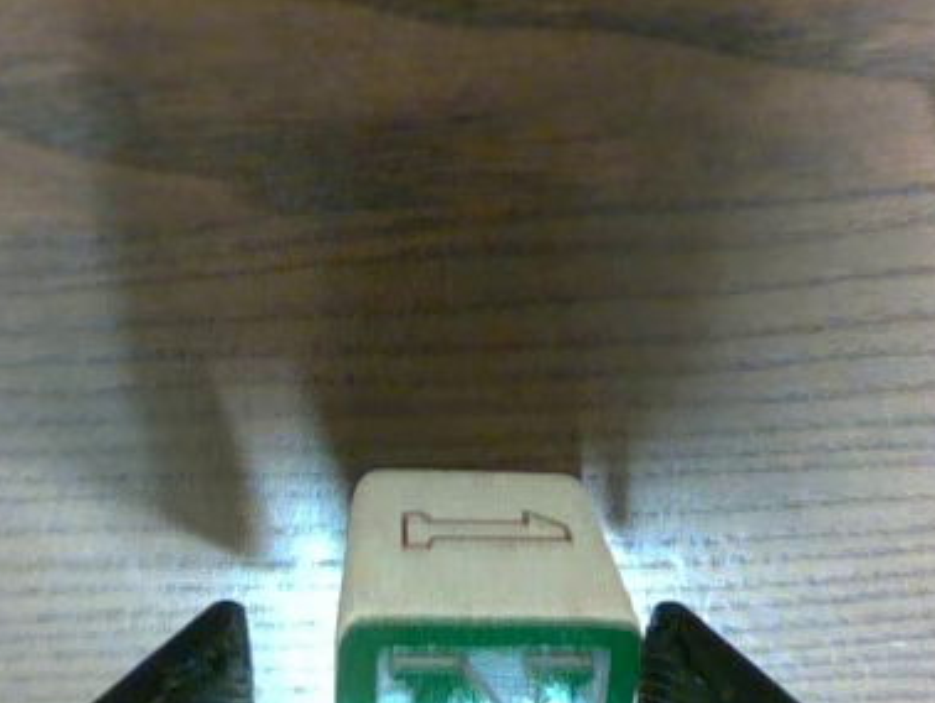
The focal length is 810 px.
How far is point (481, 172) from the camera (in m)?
0.092
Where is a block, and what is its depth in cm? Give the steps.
Position in the image: (490, 632)
Edges: (337, 639), (639, 639)
Span in the image = 639 − 337 = 302 px
Real span ≈ 2.9 cm
Distance from the camera = focal length × real span / span in the image = 810 × 2.9 / 302 = 7.8 cm
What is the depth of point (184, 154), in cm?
9.0
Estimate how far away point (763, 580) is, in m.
0.112
